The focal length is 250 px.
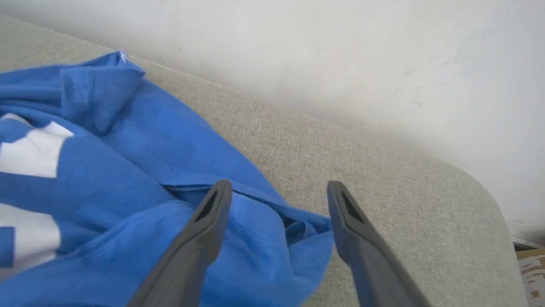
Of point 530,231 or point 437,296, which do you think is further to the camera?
point 530,231

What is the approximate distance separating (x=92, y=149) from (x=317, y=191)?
0.162 metres

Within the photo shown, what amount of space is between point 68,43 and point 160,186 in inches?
6.75

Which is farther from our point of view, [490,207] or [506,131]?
[506,131]

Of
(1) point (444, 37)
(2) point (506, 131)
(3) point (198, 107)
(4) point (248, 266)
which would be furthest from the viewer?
(2) point (506, 131)

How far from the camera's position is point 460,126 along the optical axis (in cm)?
34.7

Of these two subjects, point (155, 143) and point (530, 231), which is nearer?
point (155, 143)

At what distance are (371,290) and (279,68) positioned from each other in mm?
301

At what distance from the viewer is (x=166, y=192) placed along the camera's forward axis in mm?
158

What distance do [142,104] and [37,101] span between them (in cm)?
6.2

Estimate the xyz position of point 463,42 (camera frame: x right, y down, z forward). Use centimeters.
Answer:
(19.6, -11.4, 25.7)

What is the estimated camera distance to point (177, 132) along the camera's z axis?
197mm

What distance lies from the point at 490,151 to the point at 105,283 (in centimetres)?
49.4

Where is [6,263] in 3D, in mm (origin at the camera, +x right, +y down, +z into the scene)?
(-116, 47, 104)

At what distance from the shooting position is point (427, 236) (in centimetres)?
22.5

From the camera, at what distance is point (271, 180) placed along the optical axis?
0.687ft

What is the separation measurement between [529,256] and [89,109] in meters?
0.895

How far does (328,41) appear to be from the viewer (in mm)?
287

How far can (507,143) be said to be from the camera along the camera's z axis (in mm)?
354

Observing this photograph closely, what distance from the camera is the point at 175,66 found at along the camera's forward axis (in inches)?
14.14

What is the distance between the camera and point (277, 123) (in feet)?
0.810

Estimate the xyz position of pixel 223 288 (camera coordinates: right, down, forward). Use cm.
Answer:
(-2.4, 6.5, 11.7)

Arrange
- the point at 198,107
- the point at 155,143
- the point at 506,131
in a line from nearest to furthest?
the point at 155,143 < the point at 198,107 < the point at 506,131
